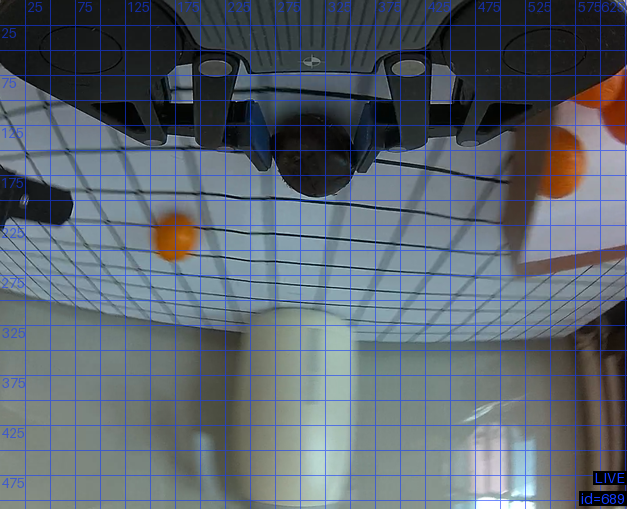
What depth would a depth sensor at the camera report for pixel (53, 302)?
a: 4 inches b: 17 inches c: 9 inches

b

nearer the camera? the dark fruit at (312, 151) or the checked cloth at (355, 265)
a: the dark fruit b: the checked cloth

a

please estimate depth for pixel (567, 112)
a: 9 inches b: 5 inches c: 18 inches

b

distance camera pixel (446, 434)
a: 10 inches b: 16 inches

b

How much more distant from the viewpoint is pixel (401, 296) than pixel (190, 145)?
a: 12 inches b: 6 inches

b

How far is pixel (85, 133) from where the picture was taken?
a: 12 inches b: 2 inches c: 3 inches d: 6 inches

d

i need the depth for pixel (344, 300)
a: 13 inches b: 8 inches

a

